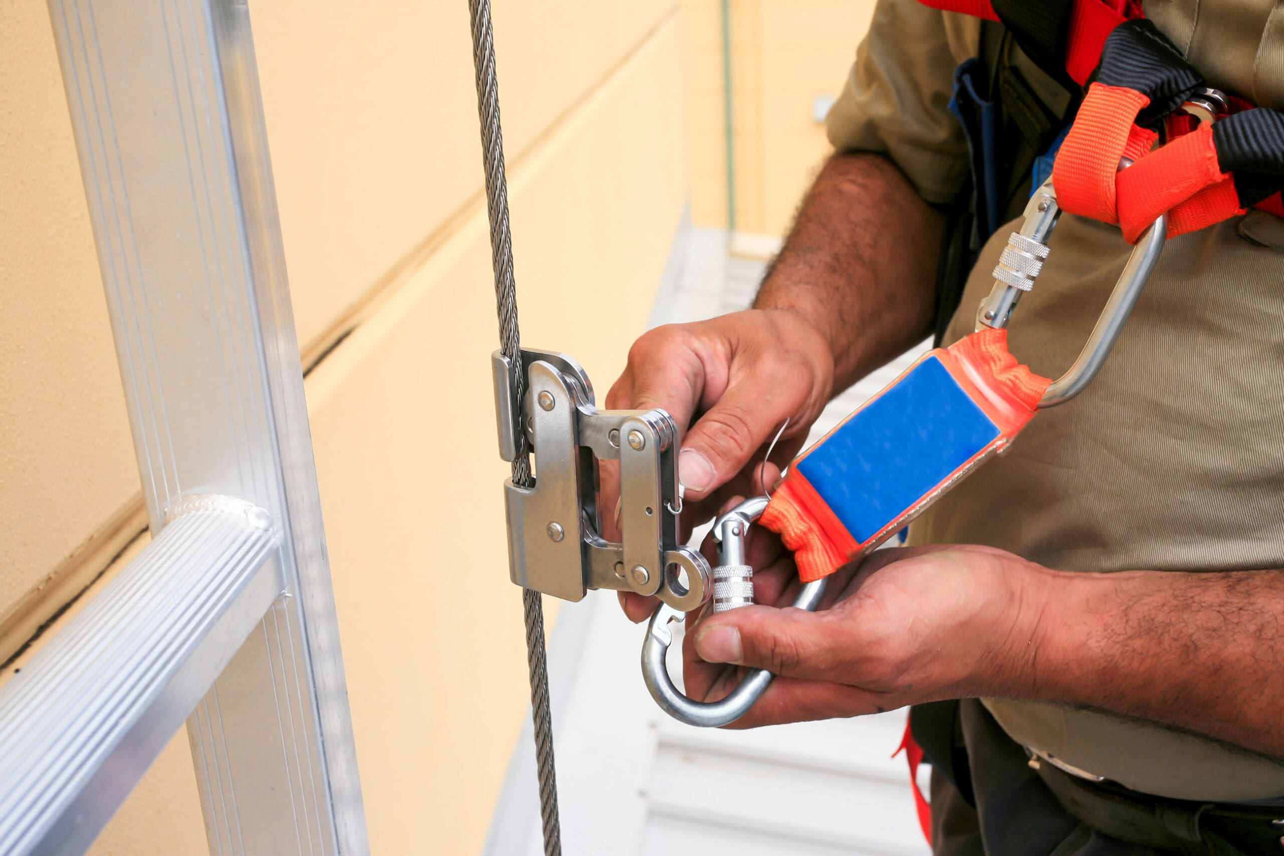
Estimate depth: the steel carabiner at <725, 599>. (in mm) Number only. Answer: 574
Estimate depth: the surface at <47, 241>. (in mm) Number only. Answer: 479
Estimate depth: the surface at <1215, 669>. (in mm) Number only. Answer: 571
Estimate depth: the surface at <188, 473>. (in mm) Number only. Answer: 425
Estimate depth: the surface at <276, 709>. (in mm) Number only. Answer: 440
